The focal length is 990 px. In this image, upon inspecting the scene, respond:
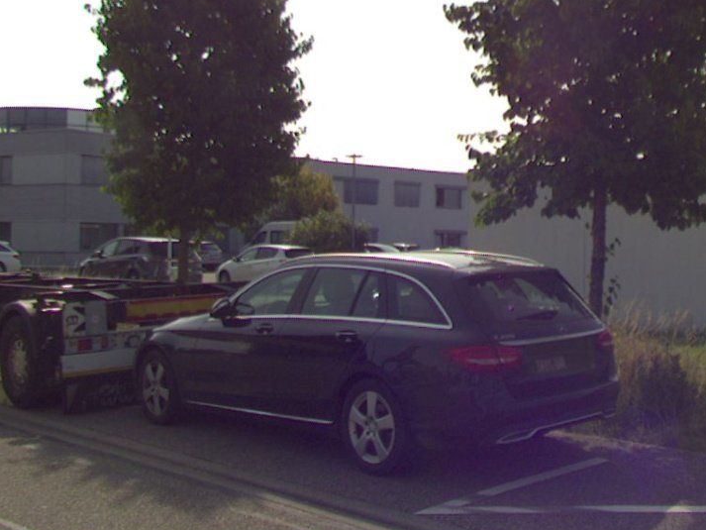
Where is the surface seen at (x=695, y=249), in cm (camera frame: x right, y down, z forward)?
(580, -25, 1615)

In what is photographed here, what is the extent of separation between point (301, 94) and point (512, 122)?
5.46m

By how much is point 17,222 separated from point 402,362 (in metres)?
50.0

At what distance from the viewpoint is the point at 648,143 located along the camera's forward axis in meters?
8.38

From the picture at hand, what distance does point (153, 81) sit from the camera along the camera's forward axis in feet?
41.5

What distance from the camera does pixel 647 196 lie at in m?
8.32

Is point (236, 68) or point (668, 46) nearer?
point (668, 46)

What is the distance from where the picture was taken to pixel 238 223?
1370cm

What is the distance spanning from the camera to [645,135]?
7.88 m

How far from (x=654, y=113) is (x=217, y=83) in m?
6.83

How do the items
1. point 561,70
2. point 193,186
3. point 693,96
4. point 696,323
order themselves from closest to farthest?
point 693,96, point 561,70, point 193,186, point 696,323

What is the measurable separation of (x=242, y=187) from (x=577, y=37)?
20.7 feet

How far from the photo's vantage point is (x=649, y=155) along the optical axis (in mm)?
9237

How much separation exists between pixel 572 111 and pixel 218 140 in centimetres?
621

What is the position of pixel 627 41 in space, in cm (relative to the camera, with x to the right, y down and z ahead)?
(228, -180, 793)

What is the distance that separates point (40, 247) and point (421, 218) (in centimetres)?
2908

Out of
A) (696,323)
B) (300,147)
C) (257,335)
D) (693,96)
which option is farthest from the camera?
(696,323)

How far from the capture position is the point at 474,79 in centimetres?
856

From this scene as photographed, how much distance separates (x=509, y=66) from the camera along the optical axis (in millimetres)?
8471

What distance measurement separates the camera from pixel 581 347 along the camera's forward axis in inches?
260

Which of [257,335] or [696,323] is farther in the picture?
[696,323]

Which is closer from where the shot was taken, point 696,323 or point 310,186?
point 310,186

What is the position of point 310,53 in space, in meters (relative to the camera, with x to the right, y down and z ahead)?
(-0.56, -2.83, 13.64)
